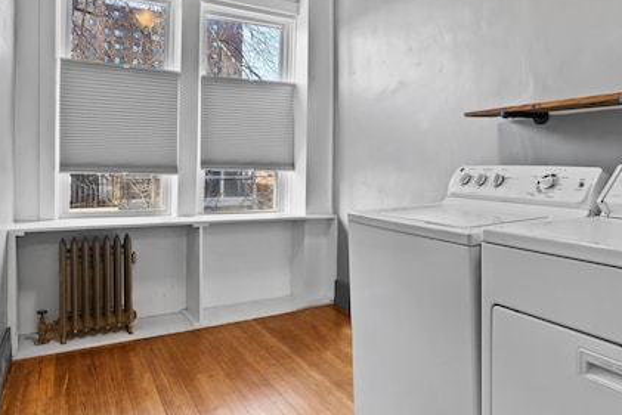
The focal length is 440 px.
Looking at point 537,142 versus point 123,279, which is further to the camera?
point 123,279

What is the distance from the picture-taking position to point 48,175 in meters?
2.81

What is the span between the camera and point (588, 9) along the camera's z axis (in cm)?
170

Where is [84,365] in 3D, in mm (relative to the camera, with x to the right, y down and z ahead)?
(-1246, 863, 2509)

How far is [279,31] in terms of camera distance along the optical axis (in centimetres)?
360

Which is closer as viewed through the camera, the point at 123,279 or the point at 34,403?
the point at 34,403

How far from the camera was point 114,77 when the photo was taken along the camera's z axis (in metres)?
2.96

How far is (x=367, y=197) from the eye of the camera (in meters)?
3.12

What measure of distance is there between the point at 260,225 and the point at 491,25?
7.11ft

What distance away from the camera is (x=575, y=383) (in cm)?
107

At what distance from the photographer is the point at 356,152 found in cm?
322

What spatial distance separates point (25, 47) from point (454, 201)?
271 cm

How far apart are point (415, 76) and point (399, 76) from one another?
158 millimetres

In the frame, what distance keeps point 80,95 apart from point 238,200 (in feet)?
4.42

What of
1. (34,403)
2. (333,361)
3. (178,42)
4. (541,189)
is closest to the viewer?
(541,189)

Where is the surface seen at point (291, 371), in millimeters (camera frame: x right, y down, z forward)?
(-103, 882, 2456)

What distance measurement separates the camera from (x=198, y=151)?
3230 mm

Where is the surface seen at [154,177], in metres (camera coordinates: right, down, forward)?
(-1.17, -0.23, 3.28)

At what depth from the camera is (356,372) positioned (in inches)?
74.6

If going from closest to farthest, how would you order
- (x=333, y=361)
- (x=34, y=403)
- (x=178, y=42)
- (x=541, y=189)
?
(x=541, y=189) → (x=34, y=403) → (x=333, y=361) → (x=178, y=42)

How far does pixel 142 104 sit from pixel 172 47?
1.64 feet

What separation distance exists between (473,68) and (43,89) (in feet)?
8.51

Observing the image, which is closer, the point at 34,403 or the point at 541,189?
the point at 541,189
